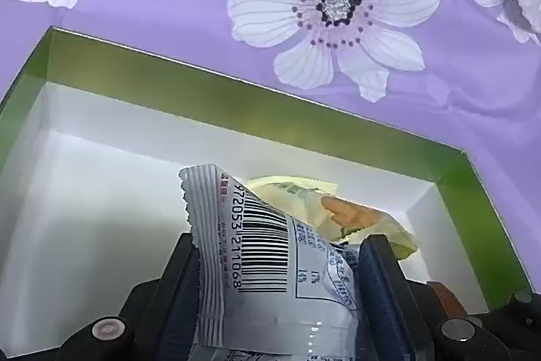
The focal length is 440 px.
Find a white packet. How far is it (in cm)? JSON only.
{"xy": [280, 291], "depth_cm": 9.8}
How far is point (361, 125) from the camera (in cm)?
25.4
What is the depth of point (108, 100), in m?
0.219
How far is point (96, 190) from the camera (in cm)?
21.8
